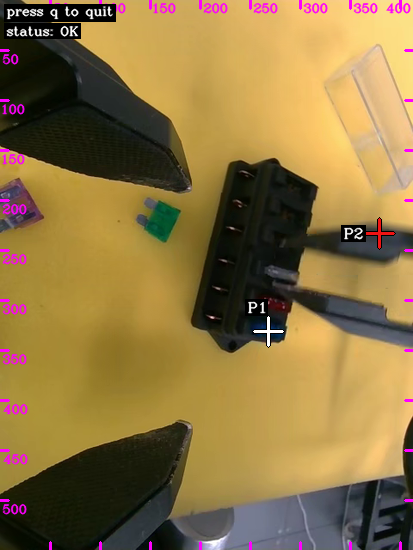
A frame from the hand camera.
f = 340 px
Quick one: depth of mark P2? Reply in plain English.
Its depth is about 15.1 centimetres.
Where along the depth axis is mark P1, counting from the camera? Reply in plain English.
Depth: 16.7 centimetres.
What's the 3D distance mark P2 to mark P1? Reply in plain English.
6.8 centimetres or so.
